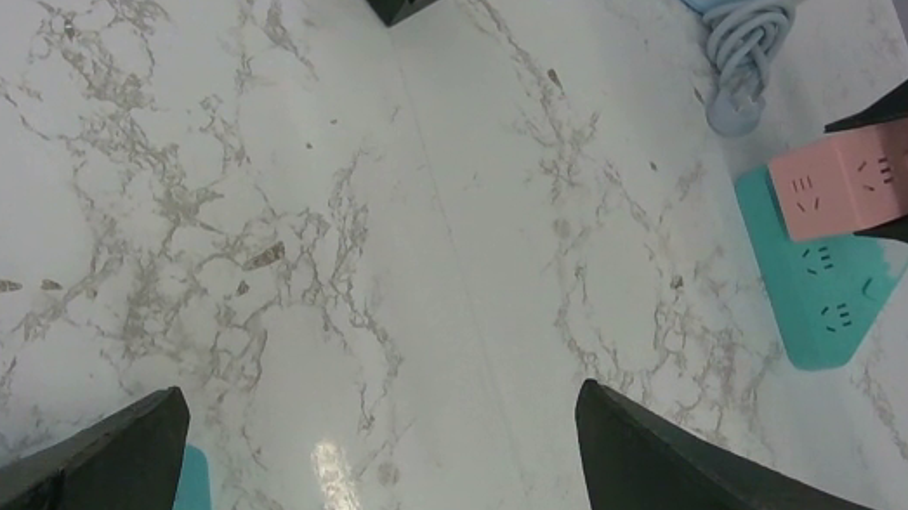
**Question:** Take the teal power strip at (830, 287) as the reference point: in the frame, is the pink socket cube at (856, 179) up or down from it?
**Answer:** up

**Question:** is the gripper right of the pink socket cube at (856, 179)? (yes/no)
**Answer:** No

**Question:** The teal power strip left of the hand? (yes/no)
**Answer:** No

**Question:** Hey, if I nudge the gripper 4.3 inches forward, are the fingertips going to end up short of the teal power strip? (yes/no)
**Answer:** Yes

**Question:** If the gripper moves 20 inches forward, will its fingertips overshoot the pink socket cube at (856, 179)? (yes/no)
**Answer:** Yes

